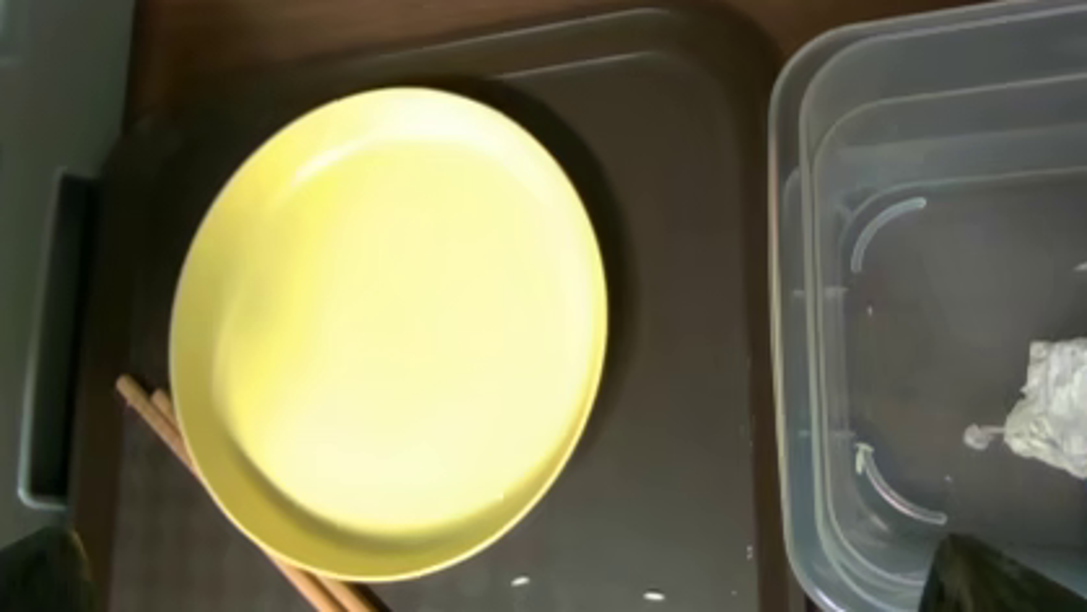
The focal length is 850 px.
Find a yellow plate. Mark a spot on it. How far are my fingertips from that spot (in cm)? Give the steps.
Where the fingertips would meet: at (494, 606), depth ≈ 9.5 cm
Yellow plate: at (390, 322), depth ≈ 33.2 cm
Forward = object depth − fingertip depth = 33.2 − 9.5 = 23.7 cm
Right of the fingertips ≈ -4.1 cm
Down from the fingertips ≈ -2.5 cm
Straight-line distance = √(forward² + right² + down²) = √(23.7² + (-4.1)² + (-2.5)²) = 24.2 cm
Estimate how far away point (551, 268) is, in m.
0.309
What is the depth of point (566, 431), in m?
0.295
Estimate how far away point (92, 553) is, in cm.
36.7
